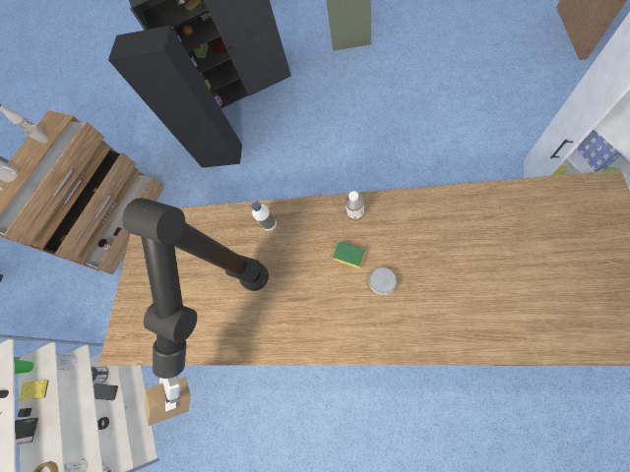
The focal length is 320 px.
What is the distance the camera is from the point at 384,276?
100.2 cm

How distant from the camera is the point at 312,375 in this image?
1.788 m

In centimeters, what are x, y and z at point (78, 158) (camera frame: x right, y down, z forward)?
(-136.7, -44.6, 184.6)

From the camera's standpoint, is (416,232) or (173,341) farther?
(416,232)

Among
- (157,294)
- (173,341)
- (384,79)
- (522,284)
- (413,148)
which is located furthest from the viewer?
(384,79)

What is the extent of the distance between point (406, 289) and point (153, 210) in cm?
75.4

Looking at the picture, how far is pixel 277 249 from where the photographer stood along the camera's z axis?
3.742 feet

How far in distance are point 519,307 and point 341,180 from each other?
1.486 m

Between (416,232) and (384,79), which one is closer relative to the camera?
(416,232)

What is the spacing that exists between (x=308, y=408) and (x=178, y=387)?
3.907ft

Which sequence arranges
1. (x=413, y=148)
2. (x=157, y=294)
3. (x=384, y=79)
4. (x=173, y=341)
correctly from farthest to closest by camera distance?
(x=384, y=79) > (x=413, y=148) > (x=173, y=341) > (x=157, y=294)

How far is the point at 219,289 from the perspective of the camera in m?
1.121

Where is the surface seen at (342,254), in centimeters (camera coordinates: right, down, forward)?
(9.0, 6.0, 105.8)

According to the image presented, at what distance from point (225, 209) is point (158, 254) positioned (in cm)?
64.2

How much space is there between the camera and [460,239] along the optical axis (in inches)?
40.94

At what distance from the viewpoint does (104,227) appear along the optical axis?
2234 mm

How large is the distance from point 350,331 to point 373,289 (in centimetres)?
14.8

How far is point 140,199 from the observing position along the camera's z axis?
614mm

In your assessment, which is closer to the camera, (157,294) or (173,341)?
(157,294)

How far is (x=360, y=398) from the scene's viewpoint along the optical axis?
170.3cm

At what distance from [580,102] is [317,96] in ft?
5.581

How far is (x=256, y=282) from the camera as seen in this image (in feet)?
3.506

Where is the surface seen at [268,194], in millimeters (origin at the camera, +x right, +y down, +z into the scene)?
(-335, -300, 2293)
